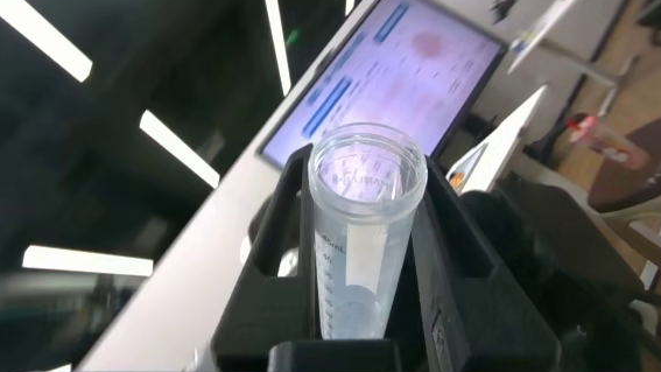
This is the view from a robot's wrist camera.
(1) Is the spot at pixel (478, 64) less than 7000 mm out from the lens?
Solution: Yep.
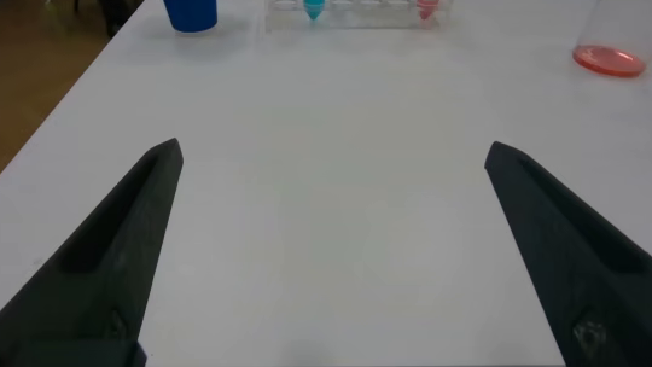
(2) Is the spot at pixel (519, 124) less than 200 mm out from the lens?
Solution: Nope.
